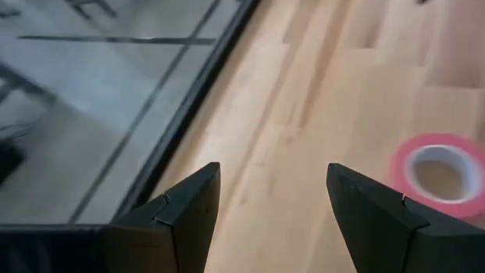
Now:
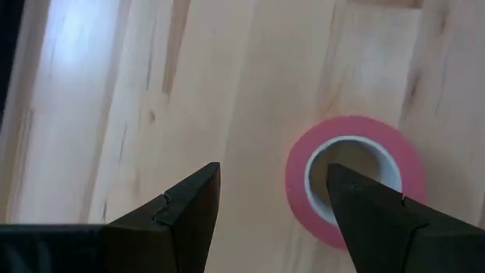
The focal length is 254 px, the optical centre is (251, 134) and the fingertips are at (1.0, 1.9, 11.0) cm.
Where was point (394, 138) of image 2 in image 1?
[470, 146]
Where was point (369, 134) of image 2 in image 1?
[452, 143]
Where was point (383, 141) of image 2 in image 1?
[462, 148]
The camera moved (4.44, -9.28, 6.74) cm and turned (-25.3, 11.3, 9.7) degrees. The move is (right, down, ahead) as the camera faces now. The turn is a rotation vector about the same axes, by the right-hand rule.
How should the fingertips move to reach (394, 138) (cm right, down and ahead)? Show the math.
Match in image 1: (470, 146)
Lens distortion: small
With the camera's turn undone = (470, 146) rotated by (25.3, -11.3, -9.7) degrees = (401, 2)
Shift in y = 2 − 138 = -136 px
Pixels from centre = 2 − 134 = -132 px
Depth = (focal length × move down − pixels from centre × move ahead) ÷ shift = (254 × (-9.28) − (-132) × 6.74) ÷ (-136) = (-2357.12 − (-889.68)) ÷ (-136) = -1467.44 ÷ (-136) = 10.8 cm
Right of the camera = (x − centre x) × depth ÷ focal length = (394 − 251) × 10.8 ÷ 254 = 6.1 cm
Down from the camera = (y − centre y) × depth ÷ focal length = (138 − 134) × 10.8 ÷ 254 = 0.2 cm
From the fingertips = (right, down, depth) − fingertips = (6.1, 0.2, 10.8) − (1.0, 1.9, 11.0) = (5.1, -1.7, -0.2) cm
Would the fingertips close on that exact spot? no
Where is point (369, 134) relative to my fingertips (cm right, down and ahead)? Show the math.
Match in image 1: (452, 143)
Lens distortion: small
With the camera's turn undone = (452, 143) rotated by (25.3, -11.3, -9.7) degrees = (386, 1)
Shift in y = 1 − 134 = -133 px
Pixels from centre = 1 − 134 = -133 px
Depth = (focal length × move down − pixels from centre × move ahead) ÷ shift = (254 × (-9.28) − (-133) × 6.74) ÷ (-133) = (-2357.12 − (-896.42)) ÷ (-133) = -1460.7 ÷ (-133) = 11.0 cm
Right of the camera = (x − centre x) × depth ÷ focal length = (369 − 251) × 11.0 ÷ 254 = 5.1 cm
Down from the camera = (y − centre y) × depth ÷ focal length = (134 − 134) × 11.0 ÷ 254 = 0.0 cm
From the fingertips = (right, down, depth) − fingertips = (5.1, 0.0, 11.0) − (1.0, 1.9, 11.0) = (4.1, -1.9, 0.0) cm
Would the fingertips close on that exact spot? maybe
